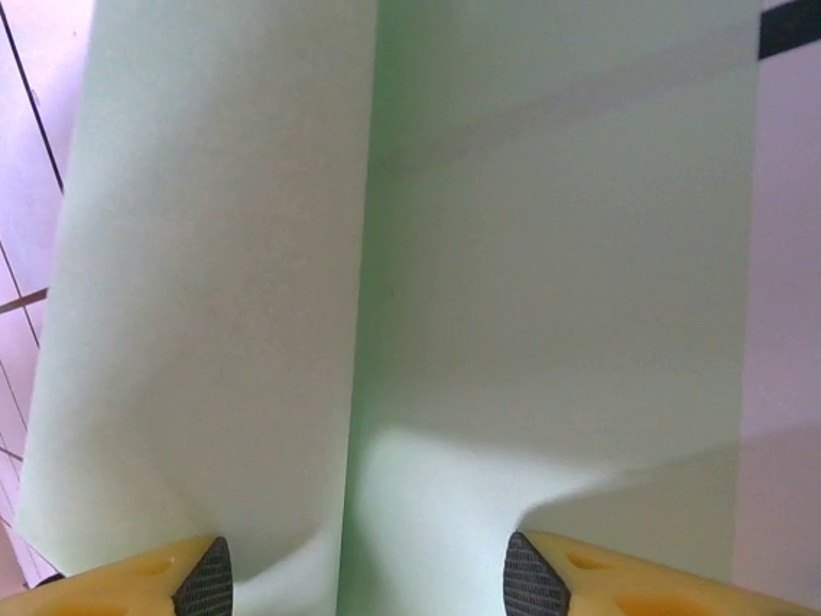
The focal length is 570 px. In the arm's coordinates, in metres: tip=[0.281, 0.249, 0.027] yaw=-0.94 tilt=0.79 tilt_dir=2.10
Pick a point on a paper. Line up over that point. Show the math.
Paper: at (547, 289)
Going straight down, the gripper lands at: (437, 514)
Offset right in the image ≈ 0.017 m
Offset up in the image ≈ 0.046 m
Image right, in the arm's axes = (cos(yaw), sin(yaw)) = (cos(-0.94), sin(-0.94)) = (0.590, -0.808)
Image up, in the arm's axes = (-sin(yaw), cos(yaw)) = (0.808, 0.590)
Move = offset right × image right + offset up × image up = 0.017 × (0.590, -0.808) + 0.046 × (0.808, 0.590) = (0.047, 0.013) m
New position = tip + move = (0.281, 0.249) + (0.047, 0.013) = (0.328, 0.262) m
Length of the move = √(0.047² + 0.013²) = 0.049 m
Already lined up (within 0.02 m)? 0.049 ≥ 0.02, so no
